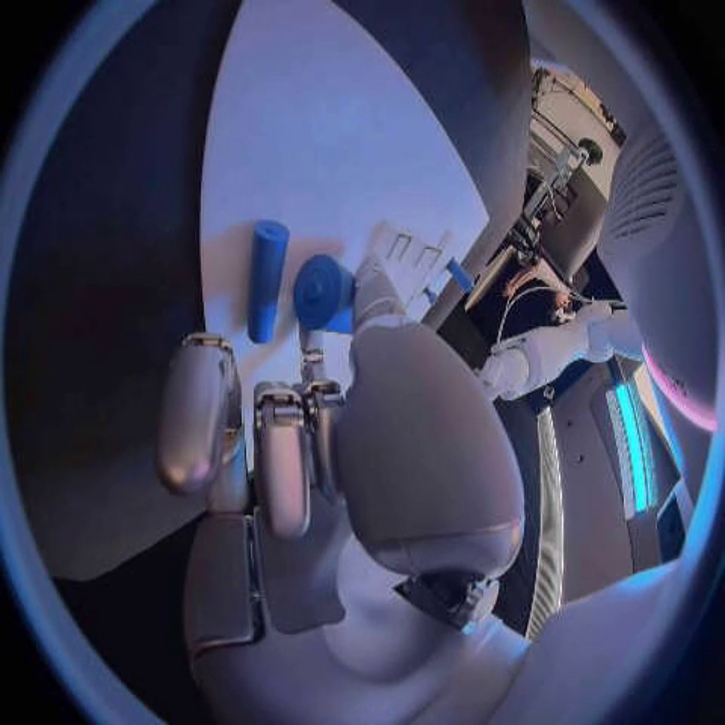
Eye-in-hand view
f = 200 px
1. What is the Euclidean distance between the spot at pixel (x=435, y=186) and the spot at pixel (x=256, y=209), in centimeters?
Roughly 13.5 cm.
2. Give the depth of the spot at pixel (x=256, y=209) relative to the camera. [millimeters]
Looks like 66 mm.
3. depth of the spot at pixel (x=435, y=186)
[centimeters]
Depth: 13.0 cm.
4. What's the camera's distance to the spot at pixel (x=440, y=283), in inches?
Depth: 12.0 in.
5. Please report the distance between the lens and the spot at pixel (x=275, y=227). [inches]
Approximately 2.8 in.
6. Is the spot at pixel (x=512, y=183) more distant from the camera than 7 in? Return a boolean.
true
